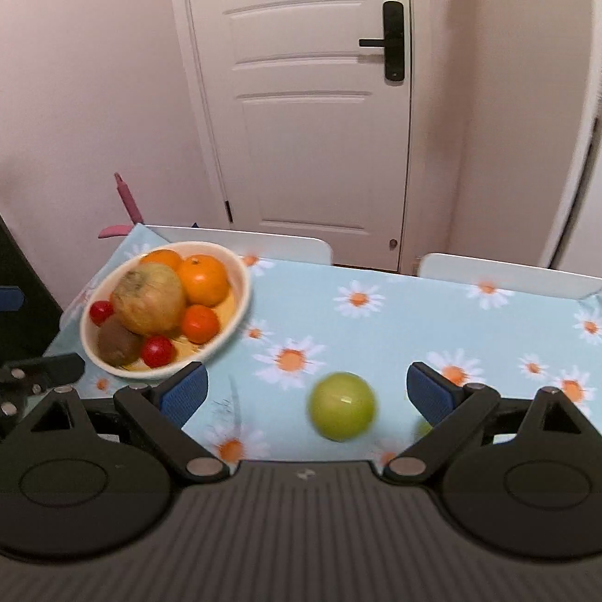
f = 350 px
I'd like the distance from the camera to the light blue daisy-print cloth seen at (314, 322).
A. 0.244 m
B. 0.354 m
B.
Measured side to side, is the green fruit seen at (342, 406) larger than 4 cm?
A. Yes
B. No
A.
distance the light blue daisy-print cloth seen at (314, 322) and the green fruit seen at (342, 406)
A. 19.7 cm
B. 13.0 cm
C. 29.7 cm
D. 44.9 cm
B.
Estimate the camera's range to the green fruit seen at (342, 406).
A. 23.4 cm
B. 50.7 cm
A.
